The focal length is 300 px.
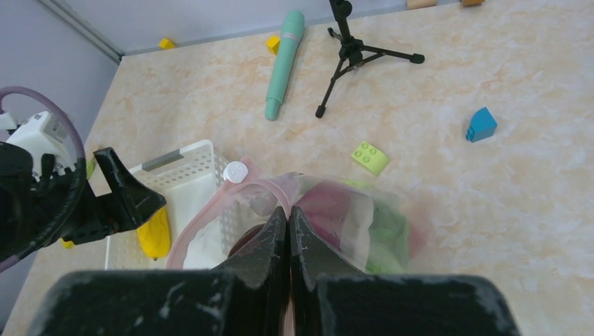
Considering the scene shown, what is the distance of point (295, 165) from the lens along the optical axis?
1.693 ft

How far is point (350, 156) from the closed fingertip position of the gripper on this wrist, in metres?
0.352

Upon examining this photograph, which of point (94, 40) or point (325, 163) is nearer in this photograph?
point (325, 163)

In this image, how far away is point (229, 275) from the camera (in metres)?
0.035

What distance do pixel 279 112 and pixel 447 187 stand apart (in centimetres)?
31.6

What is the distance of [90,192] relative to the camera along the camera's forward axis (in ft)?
1.106

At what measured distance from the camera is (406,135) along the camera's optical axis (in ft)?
1.535

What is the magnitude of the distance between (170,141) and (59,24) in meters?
0.452

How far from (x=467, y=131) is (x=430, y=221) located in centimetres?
13.7

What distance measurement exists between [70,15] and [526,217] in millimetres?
1031

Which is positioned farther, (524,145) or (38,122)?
(524,145)

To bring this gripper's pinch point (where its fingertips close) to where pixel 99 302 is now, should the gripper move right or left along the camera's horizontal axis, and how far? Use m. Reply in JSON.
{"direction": "left", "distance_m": 0.016}

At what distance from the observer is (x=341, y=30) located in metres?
0.463

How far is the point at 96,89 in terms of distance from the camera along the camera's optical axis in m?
0.832

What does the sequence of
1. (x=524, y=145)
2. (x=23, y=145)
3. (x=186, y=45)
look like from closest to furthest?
1. (x=23, y=145)
2. (x=524, y=145)
3. (x=186, y=45)

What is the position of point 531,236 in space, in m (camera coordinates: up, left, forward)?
(-0.081, -0.285, 0.365)

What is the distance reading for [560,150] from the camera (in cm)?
38.8

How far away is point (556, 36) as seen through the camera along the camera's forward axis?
44.6 centimetres

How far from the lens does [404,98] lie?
493 mm

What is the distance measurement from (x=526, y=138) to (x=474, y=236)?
156 mm

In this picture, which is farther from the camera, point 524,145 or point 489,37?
point 489,37

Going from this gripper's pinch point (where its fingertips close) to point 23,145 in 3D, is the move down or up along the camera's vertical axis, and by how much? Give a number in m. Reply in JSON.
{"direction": "up", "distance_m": 0.046}

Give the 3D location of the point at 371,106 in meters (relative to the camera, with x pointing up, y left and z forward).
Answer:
(0.106, -0.125, 0.508)

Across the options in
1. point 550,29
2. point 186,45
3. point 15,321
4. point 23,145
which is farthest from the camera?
point 186,45

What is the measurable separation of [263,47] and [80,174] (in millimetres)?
460

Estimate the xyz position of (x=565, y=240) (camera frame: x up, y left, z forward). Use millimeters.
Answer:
(-83, -316, 352)

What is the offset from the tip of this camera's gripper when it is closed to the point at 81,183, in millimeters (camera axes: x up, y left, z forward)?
(6, 220, 163)
